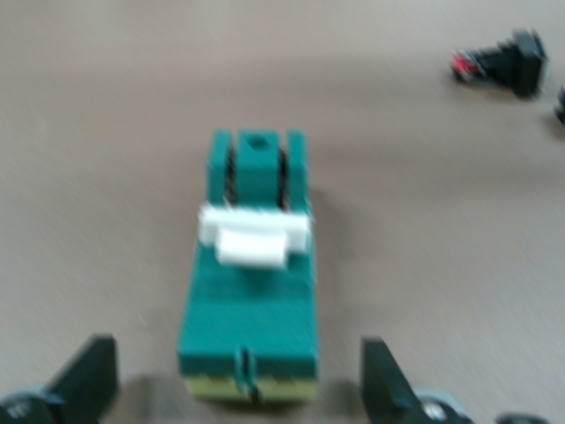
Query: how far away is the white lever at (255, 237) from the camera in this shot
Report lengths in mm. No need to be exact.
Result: It's about 155 mm away.
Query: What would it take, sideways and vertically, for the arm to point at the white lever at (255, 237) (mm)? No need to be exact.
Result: About 6 mm right and 50 mm up.
